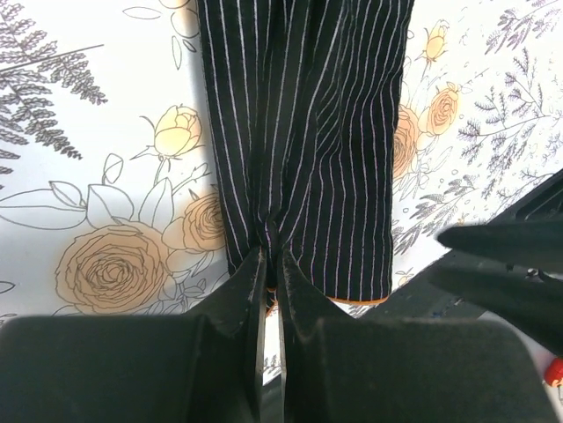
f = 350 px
**Question:** How distant is the fern-print table cover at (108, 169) from the gripper fingertips? Reply in plain English.
**Answer:** My estimate: 7.2cm.

**Question:** Distance from the jaw tips to the striped fabric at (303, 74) along the approach axis? Reply in plain English.
**Answer:** Roughly 4.4cm.

**Question:** The gripper must shift which way to line up with the striped fabric, left or right? Reply in plain English.
**Answer:** Hmm, right.

